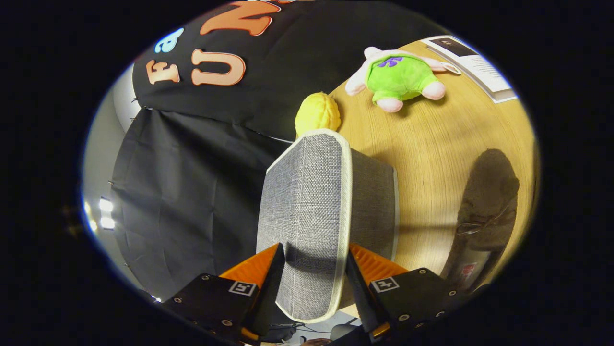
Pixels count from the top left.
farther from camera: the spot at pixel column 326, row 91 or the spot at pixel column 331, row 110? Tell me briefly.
I'd go with the spot at pixel column 326, row 91.
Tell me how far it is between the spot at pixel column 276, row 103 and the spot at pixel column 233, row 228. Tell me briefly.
Just about 33.8 inches.
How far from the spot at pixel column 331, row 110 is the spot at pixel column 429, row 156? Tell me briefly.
~11.0 inches
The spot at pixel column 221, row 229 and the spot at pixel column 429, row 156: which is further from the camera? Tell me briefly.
Probably the spot at pixel column 221, row 229.
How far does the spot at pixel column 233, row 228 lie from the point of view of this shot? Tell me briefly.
32.5 inches or so.
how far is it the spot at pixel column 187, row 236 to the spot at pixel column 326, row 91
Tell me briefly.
Roughly 47.6 inches in a straight line.
